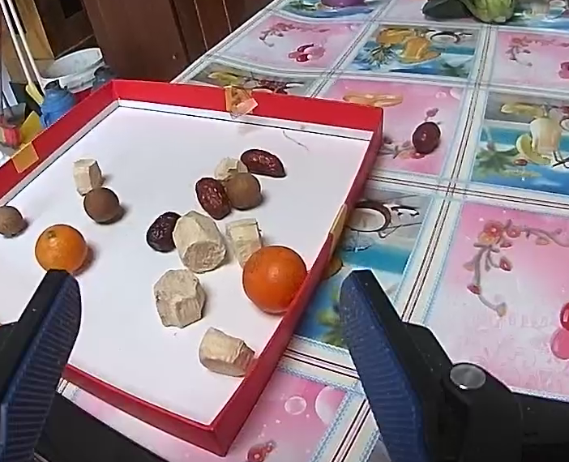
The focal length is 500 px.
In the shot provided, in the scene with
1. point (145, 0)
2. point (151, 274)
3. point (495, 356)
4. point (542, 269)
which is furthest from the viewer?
point (145, 0)

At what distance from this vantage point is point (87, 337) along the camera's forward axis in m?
0.25

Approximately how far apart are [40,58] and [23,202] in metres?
1.95

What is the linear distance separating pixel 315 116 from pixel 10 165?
239mm

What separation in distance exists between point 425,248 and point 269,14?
425 millimetres

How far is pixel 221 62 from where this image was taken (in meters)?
0.50

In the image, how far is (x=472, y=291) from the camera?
0.25 meters

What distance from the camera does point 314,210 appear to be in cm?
30.9

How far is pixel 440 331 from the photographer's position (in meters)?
0.23

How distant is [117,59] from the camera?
1693 mm

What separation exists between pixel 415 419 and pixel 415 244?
0.22 m

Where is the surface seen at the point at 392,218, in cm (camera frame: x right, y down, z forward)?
(6.6, -0.6, 29.9)

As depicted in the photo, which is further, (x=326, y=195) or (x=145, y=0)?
(x=145, y=0)

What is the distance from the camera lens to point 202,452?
0.665 ft

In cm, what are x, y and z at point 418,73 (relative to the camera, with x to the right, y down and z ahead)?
(12.7, -14.0, 43.3)

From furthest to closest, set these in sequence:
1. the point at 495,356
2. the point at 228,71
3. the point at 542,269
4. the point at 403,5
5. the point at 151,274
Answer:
the point at 403,5 > the point at 228,71 > the point at 151,274 > the point at 542,269 > the point at 495,356

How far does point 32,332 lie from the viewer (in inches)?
3.35

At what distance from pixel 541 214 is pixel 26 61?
217.2 cm

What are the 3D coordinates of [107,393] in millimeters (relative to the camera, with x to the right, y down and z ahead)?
(-76, 76, 207)

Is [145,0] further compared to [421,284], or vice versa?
[145,0]

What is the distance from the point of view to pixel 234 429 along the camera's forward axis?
0.661ft

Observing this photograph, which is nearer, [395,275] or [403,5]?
[395,275]

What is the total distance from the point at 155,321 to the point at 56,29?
2062 mm
